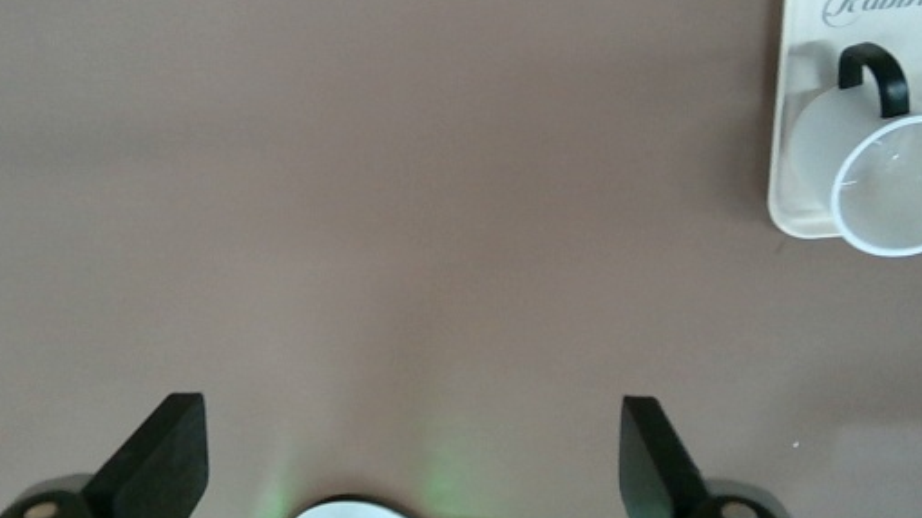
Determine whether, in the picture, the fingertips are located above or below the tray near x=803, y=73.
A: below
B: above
A

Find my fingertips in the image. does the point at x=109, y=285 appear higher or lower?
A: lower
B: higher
B

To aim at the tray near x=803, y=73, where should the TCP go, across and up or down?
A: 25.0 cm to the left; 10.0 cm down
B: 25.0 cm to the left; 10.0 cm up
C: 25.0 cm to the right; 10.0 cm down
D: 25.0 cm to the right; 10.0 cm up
D

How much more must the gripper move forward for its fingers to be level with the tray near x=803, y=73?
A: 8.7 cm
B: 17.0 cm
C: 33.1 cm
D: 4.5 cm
C

